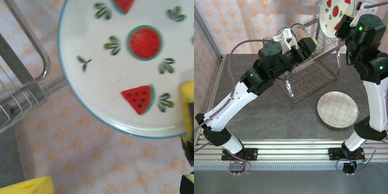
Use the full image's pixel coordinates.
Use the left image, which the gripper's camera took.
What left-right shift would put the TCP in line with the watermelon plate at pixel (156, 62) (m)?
Right by 0.041 metres

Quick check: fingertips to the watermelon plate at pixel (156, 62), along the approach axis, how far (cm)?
Approximately 14.2 centimetres

